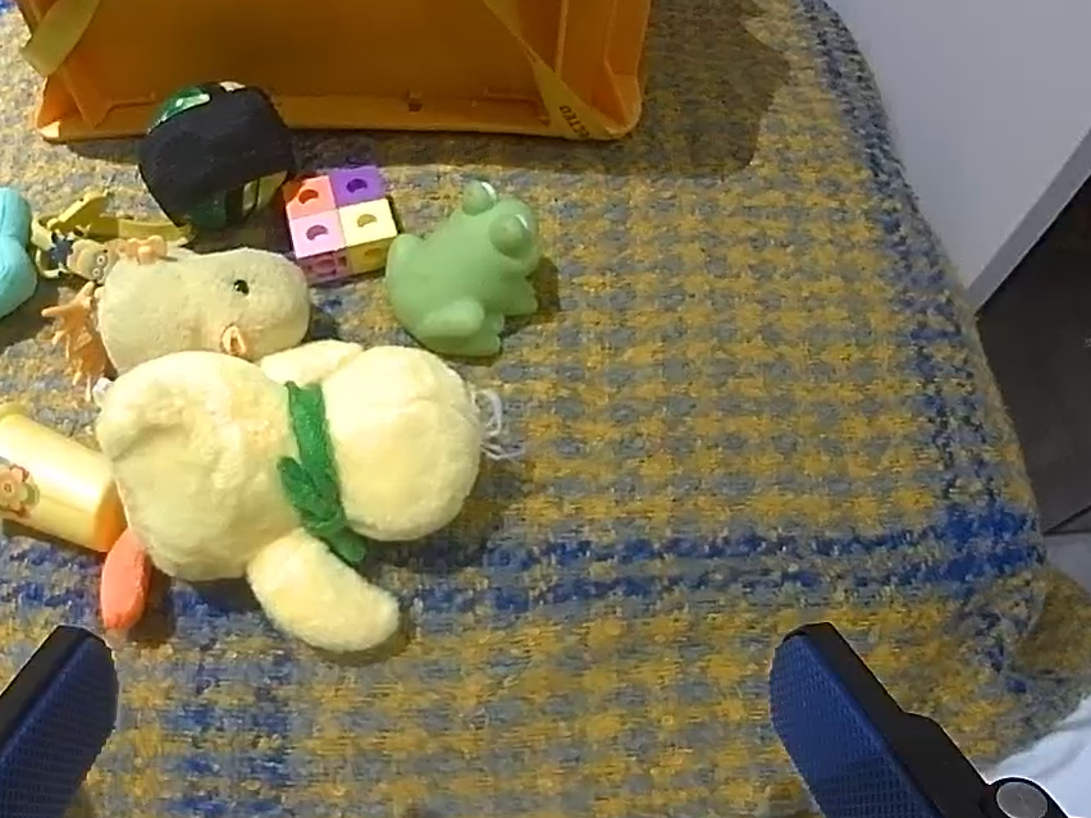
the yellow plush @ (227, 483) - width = 10.0 centimeters.
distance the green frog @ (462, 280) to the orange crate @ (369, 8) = 12.1 centimeters.
